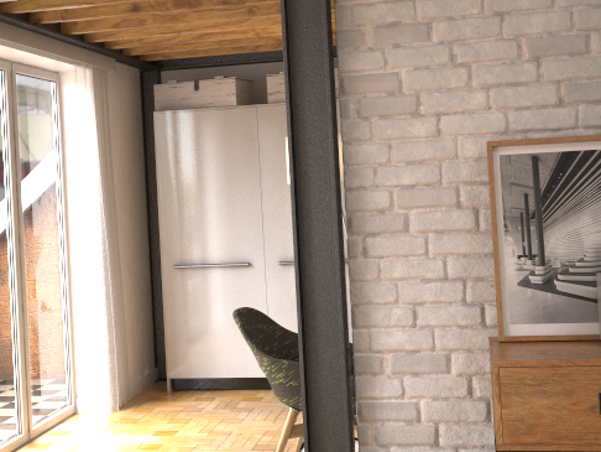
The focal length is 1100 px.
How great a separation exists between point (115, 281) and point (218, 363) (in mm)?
1038

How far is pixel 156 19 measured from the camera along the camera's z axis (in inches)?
242

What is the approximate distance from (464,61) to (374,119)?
0.32 meters

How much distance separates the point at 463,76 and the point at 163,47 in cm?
435

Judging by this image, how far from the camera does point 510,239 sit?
325 cm

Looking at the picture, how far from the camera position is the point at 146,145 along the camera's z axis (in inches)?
326

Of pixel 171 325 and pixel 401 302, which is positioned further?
pixel 171 325

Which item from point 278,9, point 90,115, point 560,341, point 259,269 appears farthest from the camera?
point 259,269

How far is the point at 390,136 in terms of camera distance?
11.0 ft

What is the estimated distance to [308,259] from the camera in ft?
11.1

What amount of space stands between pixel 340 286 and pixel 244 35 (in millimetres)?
3862

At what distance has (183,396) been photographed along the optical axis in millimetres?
7647

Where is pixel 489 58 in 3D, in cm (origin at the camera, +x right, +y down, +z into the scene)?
(56, -50, 331)

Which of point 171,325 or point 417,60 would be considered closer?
point 417,60

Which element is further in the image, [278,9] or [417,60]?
[278,9]

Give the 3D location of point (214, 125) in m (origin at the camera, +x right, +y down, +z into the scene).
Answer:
(-0.61, -0.71, 7.68)

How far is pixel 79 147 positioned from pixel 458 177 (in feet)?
12.8

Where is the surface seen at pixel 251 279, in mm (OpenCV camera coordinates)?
(-344, 370, 7694)

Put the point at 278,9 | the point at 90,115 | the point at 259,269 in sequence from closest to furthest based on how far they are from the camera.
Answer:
the point at 278,9 < the point at 90,115 < the point at 259,269

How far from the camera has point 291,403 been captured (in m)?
5.27

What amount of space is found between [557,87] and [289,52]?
80 centimetres

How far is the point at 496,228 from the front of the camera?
323 cm

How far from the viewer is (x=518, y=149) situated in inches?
129
